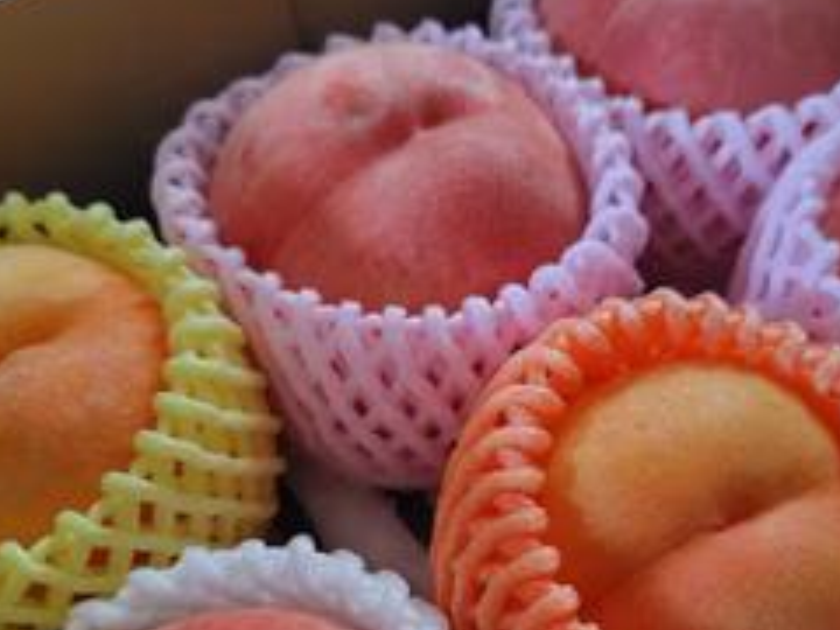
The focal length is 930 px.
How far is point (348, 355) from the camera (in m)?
0.193
